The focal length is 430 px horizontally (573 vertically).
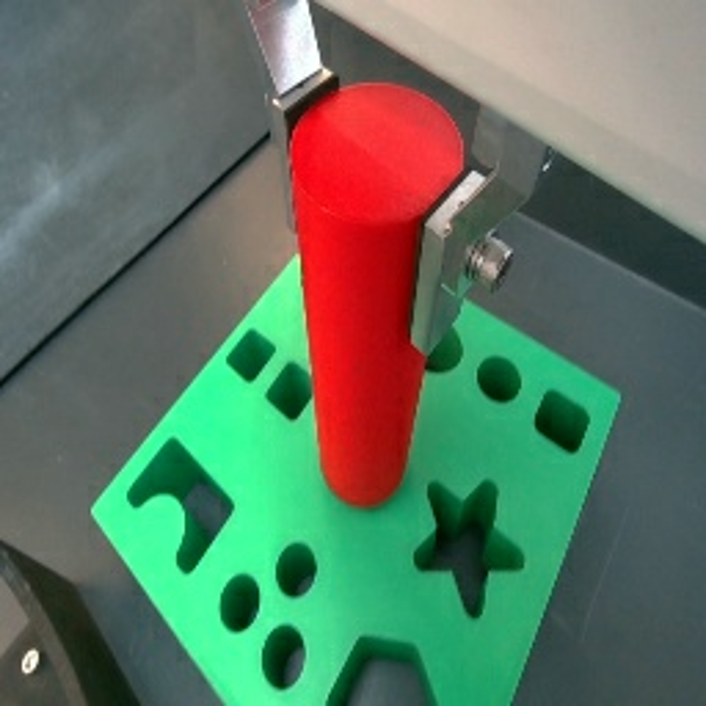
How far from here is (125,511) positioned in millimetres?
253

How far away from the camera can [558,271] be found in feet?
1.20

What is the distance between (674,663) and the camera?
234mm

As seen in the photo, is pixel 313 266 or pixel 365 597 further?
pixel 365 597

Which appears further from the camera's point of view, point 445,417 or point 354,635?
point 445,417

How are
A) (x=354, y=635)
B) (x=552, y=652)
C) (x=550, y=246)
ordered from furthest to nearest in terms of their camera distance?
(x=550, y=246), (x=552, y=652), (x=354, y=635)

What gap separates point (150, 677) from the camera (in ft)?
0.84

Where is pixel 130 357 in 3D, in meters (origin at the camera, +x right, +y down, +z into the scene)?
(-0.185, 0.003, 0.369)

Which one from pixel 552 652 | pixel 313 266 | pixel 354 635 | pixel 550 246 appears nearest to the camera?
pixel 313 266

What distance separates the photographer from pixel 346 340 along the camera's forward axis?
14.3 cm

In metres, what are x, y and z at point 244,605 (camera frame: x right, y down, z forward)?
(-0.058, 0.110, 0.248)

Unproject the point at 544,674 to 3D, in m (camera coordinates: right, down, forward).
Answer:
(0.111, 0.134, 0.237)

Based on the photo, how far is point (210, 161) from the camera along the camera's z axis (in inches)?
18.25

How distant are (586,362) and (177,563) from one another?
0.30 m

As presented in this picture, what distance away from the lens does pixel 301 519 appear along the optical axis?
24.0 cm

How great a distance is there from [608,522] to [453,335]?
0.13m

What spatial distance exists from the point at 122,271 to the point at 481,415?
35.1 centimetres

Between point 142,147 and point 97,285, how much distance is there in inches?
4.50

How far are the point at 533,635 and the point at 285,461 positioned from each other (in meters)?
0.15

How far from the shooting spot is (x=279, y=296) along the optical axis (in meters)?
0.32

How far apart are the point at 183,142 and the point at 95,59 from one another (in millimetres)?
94

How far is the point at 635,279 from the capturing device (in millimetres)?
353

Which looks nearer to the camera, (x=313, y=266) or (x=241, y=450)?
(x=313, y=266)
